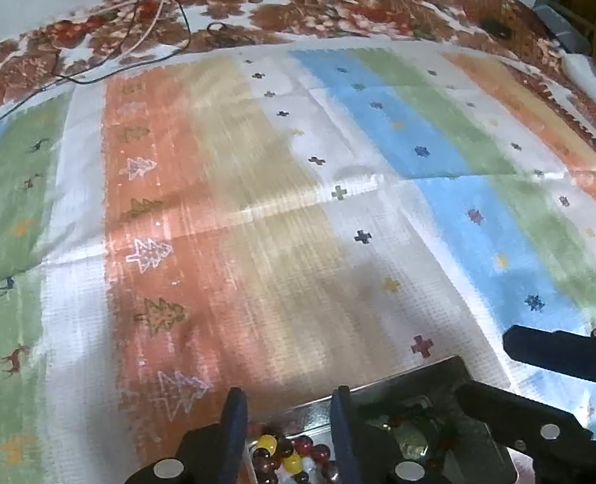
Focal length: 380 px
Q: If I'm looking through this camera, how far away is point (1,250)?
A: 31.2 centimeters.
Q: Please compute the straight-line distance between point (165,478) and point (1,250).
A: I get 37.8 centimeters.
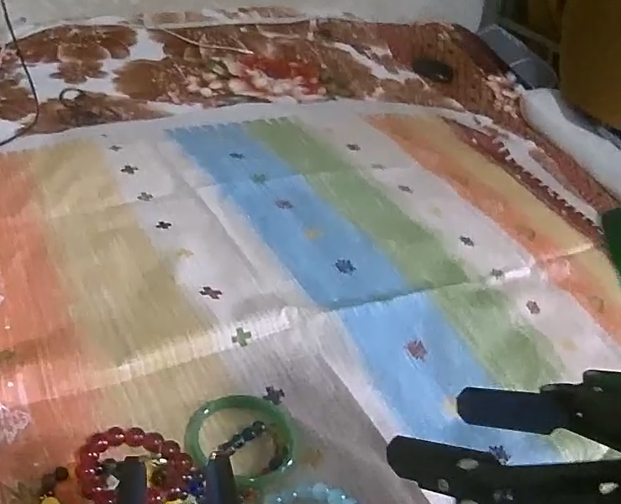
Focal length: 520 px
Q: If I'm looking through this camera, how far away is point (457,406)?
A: 24.0 centimeters.
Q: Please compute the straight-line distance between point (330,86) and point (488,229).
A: I get 42.8 centimeters.
